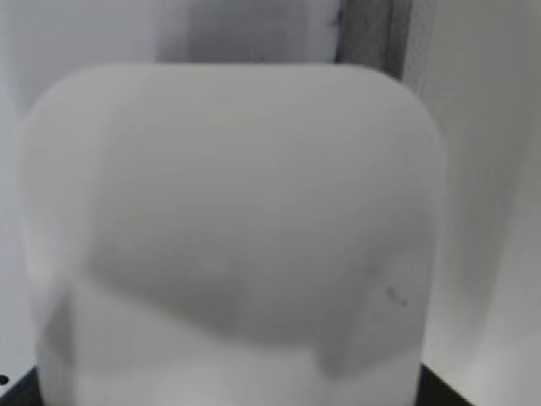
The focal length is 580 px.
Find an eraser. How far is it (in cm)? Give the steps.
Location: (231, 274)
Opposite edges: (36, 316), (425, 316)
Size in pixels = 425 − 36 = 389 px
Physical size ≈ 6.0 cm
Depth = focal length × physical size ÷ size in pixels = 580 × 6.0 ÷ 389 = 8.9 cm
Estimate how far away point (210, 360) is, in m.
0.089
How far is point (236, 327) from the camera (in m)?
0.087
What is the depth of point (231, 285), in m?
0.085
